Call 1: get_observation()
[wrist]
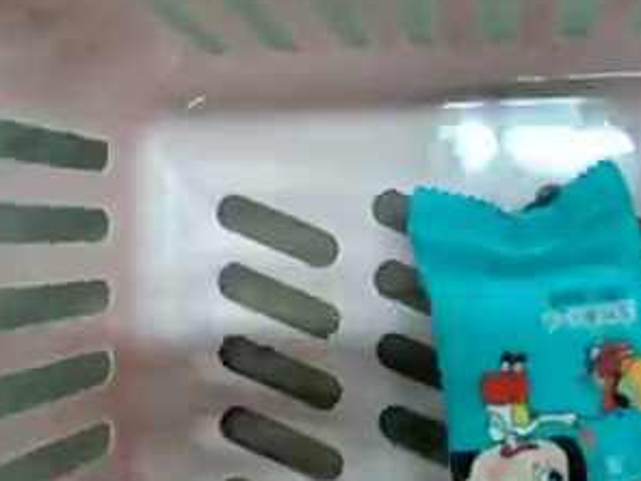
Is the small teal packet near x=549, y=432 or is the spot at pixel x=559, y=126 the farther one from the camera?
the spot at pixel x=559, y=126
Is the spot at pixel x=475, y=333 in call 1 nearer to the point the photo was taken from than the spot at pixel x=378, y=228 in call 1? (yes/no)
yes
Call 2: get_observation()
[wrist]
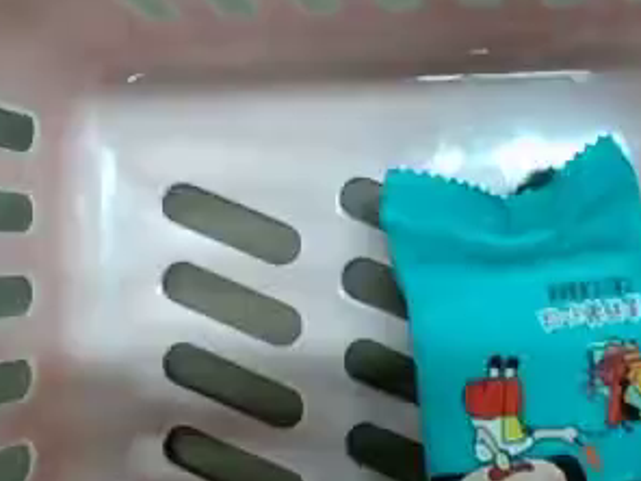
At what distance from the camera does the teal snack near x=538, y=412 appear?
roughly 14.7 centimetres
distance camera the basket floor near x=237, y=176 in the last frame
roughly 19.4 centimetres
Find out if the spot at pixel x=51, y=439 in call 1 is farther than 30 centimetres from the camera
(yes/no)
no
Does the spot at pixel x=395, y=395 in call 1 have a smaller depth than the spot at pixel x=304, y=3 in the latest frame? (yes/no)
no
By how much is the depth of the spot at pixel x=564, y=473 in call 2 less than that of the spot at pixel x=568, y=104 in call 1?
5.9 centimetres
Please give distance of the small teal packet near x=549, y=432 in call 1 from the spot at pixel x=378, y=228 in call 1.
roughly 6.9 centimetres
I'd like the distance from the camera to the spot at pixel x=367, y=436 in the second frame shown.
roughly 18.8 centimetres
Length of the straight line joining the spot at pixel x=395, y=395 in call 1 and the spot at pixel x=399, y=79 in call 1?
roughly 8.0 centimetres
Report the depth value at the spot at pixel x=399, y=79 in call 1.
roughly 20.7 centimetres
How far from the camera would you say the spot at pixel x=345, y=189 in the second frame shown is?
roughly 19.0 centimetres
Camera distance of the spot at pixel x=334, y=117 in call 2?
roughly 19.1 centimetres
